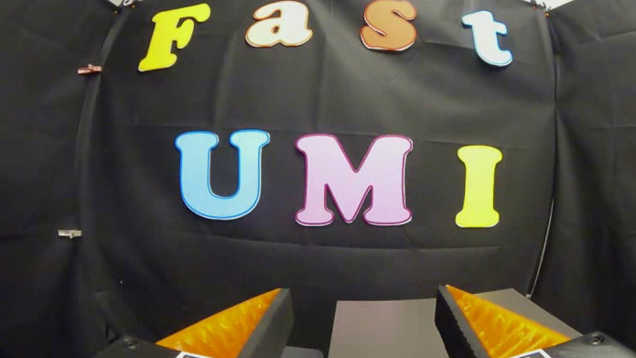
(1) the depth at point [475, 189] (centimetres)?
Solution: approx. 86.6 centimetres
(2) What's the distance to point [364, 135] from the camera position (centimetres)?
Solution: approx. 90.5 centimetres
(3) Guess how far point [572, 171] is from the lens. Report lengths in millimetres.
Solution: approx. 786 millimetres
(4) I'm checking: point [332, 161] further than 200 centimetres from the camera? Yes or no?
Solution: no
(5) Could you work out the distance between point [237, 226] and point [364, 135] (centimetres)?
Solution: approx. 51.0 centimetres
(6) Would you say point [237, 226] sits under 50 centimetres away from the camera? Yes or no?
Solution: no
